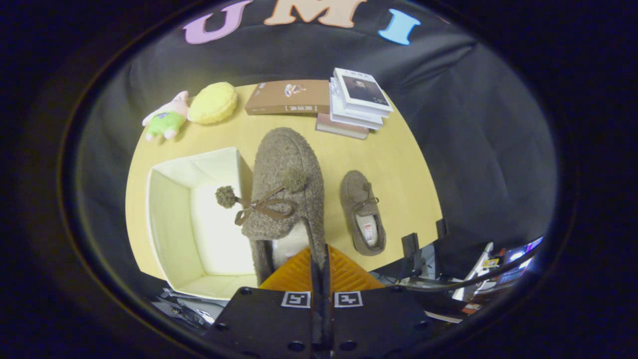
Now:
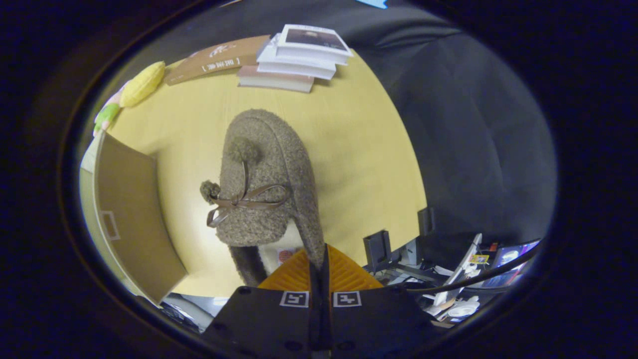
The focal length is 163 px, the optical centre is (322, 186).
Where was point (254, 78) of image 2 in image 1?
[328, 125]
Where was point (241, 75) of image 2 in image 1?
[319, 122]
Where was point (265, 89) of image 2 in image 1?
[335, 135]
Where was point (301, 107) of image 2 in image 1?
[361, 150]
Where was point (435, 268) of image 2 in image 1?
[452, 279]
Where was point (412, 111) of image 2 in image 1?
[430, 142]
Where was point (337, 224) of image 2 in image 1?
[387, 227]
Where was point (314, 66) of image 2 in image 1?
[369, 120]
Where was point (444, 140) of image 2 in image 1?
[456, 165]
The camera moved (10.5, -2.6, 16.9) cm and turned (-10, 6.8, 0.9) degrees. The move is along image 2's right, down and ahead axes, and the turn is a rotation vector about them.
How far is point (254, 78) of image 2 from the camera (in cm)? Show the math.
Same point in image 1: (328, 125)
Lens distortion: too large to triangulate
Estimated depth ≈ 24.4 cm
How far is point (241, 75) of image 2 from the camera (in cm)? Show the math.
Same point in image 1: (319, 122)
Lens distortion: too large to triangulate
Estimated depth ≈ 23.1 cm
